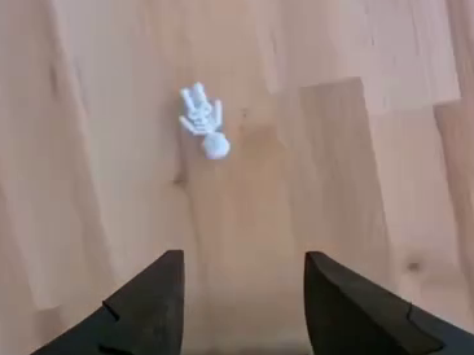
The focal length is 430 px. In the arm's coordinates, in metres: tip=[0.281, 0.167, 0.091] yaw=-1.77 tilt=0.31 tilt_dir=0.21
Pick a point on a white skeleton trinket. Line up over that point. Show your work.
White skeleton trinket: at (203, 118)
Where the gripper would land: (258, 227)
Gap right in the image ≈ -0.024 m
Gap up in the image ≈ 0.049 m
Image right, in the arm's axes = (cos(yaw), sin(yaw)) = (cos(-1.77), sin(-1.77)) = (-0.198, -0.980)
Image up, in the arm's axes = (-sin(yaw), cos(yaw)) = (0.980, -0.198)
Move = gap right * image right + gap up * image up = -0.024 * (-0.198, -0.980) + 0.049 * (0.980, -0.198) = (0.053, 0.014) m
Goal = tip + move = (0.281, 0.167) + (0.053, 0.014) = (0.334, 0.181) m
Length of the move = sqrt(0.053^2 + 0.014^2) = 0.055 m
Lined up already (within 0.02 m)? 0.055 >= 0.02, so no
